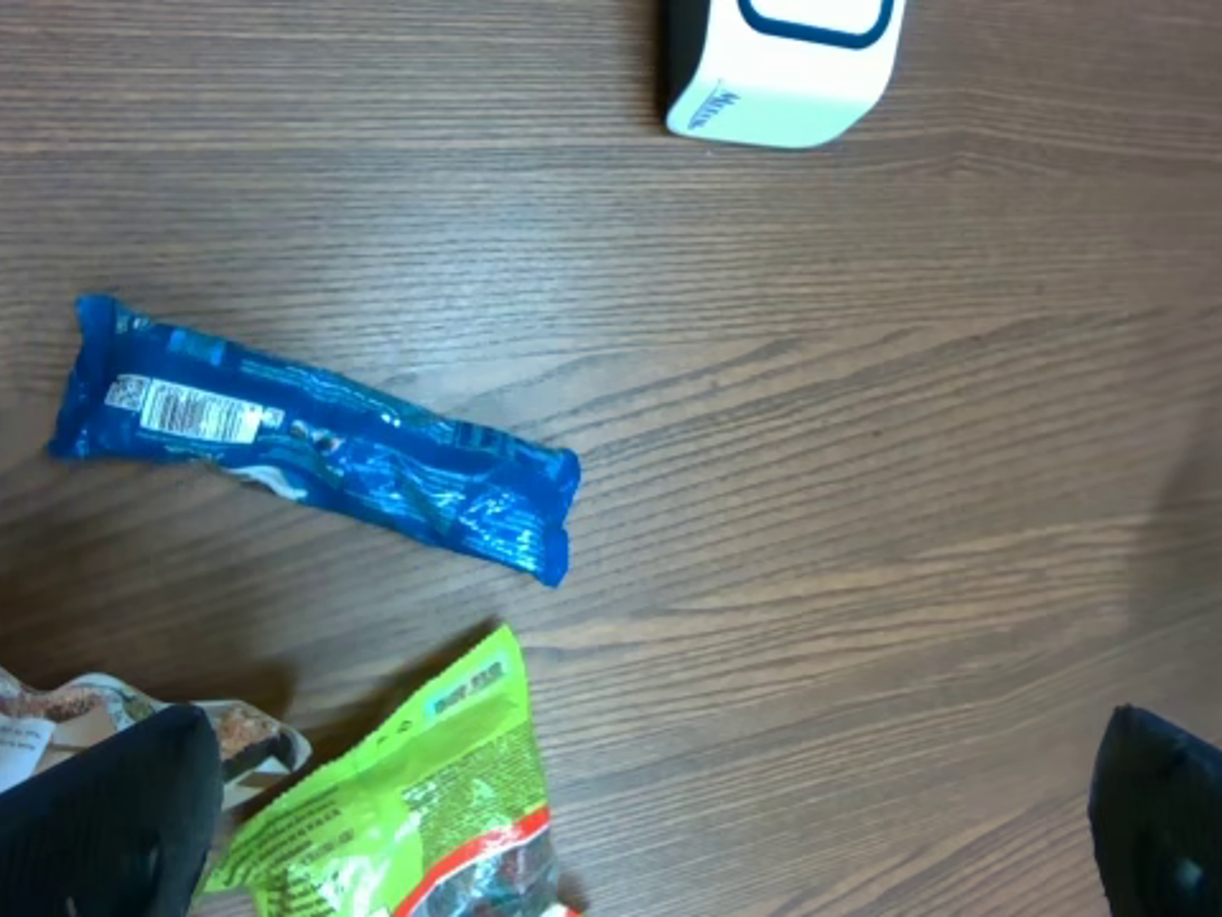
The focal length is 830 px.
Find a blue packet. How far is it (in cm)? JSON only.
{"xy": [176, 396], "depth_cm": 28.6}
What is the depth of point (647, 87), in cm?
37.6
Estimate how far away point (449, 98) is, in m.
0.345
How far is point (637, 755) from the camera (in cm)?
39.1
